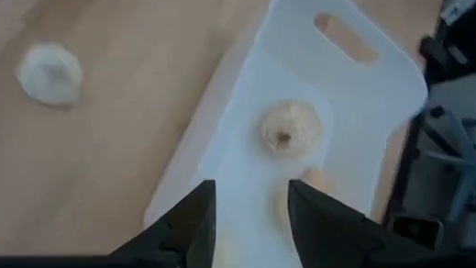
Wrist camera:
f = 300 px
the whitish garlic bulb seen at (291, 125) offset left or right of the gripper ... Right 0.03 m.
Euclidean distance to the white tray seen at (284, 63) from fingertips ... 0.17 m.
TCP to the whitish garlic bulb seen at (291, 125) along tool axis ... 0.10 m.
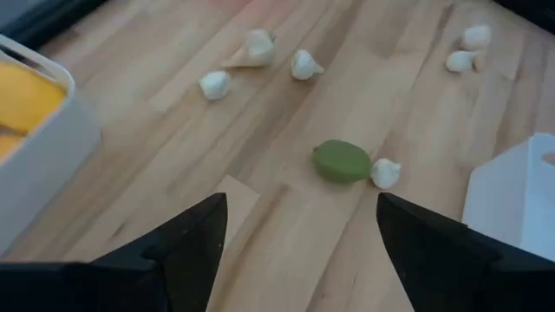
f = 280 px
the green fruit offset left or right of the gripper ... Right 0.05 m.
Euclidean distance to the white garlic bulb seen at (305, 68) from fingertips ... 0.26 m.
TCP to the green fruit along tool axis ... 0.17 m.
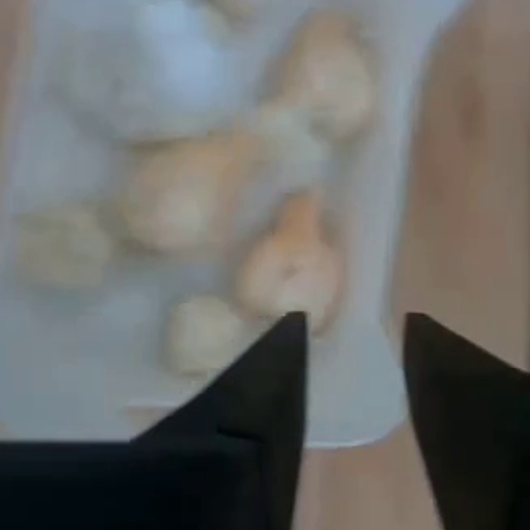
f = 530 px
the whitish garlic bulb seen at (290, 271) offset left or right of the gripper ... Left 0.02 m.
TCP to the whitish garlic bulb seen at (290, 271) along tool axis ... 0.10 m.
